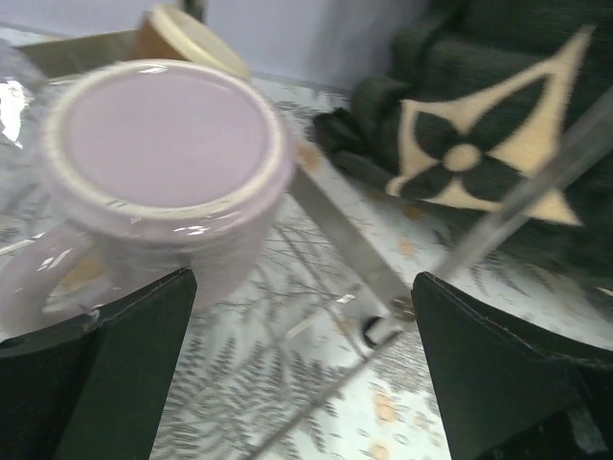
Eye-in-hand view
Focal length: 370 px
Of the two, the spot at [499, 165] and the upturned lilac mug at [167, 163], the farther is the spot at [499, 165].
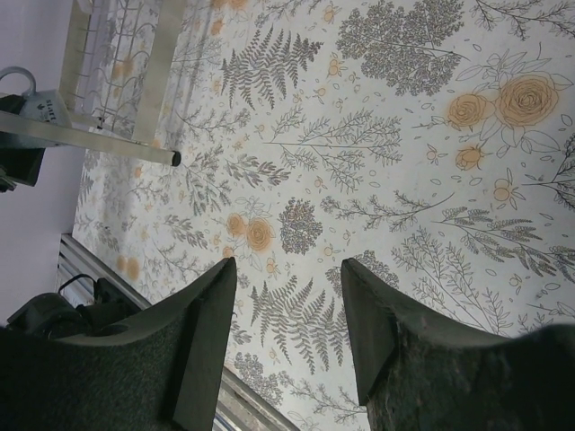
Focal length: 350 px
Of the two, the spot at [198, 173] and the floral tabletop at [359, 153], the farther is the spot at [198, 173].
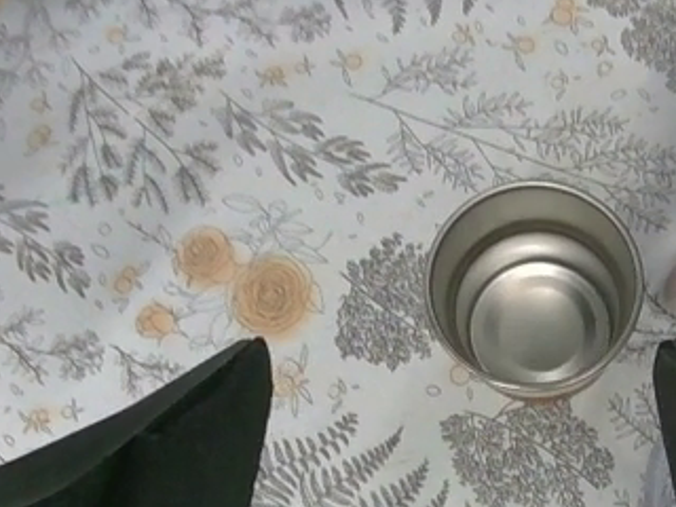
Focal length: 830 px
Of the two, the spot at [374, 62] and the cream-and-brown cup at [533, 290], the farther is the spot at [374, 62].
